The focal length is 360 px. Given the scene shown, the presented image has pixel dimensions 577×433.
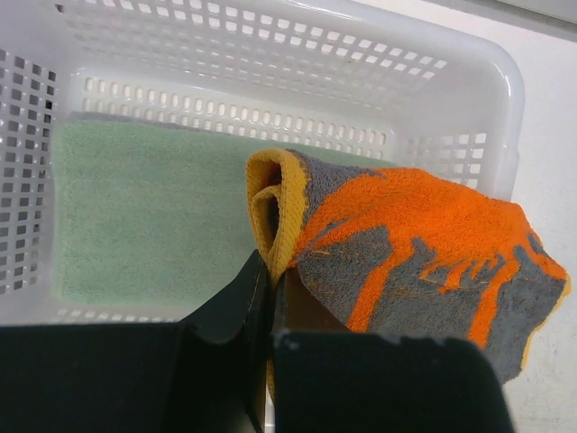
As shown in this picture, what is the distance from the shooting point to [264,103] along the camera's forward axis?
0.30 m

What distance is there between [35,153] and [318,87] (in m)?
0.22

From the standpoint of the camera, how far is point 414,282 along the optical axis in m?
0.20

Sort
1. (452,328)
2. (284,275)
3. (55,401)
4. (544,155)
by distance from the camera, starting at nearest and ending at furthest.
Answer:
(55,401) → (284,275) → (452,328) → (544,155)

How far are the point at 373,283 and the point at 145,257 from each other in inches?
6.70

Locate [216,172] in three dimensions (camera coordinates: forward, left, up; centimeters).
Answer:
(26.4, 5.2, 3.5)

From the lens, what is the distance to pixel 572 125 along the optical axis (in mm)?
349

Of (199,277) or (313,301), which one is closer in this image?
(313,301)

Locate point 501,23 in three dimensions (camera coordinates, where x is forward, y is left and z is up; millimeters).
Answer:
(328, -202, 184)

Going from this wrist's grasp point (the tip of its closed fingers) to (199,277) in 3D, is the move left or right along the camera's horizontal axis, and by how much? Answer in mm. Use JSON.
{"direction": "left", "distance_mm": 61}

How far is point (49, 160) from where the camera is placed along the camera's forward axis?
271 mm

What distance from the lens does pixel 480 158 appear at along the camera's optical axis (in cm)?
23.8

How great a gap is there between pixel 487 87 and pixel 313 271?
169 mm

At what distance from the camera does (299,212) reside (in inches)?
4.93

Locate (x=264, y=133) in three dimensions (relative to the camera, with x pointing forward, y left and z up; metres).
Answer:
(0.306, 0.019, 0.075)

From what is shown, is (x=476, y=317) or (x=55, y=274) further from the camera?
(x=55, y=274)

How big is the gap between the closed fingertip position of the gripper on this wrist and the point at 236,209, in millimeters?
126

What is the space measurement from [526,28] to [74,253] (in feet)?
1.44

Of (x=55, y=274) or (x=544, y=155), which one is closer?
(x=55, y=274)

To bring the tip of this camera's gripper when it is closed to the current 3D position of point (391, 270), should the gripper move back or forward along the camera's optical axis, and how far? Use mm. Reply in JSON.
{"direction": "forward", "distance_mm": 40}

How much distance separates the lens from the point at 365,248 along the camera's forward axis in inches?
7.18

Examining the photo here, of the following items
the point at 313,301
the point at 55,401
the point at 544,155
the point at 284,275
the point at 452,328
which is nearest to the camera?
the point at 55,401

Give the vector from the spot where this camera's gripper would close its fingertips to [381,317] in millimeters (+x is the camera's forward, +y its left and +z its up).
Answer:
(37, -55, -34)

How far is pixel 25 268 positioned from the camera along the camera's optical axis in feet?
0.88

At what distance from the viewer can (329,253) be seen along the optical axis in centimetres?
17.4

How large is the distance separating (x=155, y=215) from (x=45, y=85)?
0.12 metres

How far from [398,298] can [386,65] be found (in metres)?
0.16
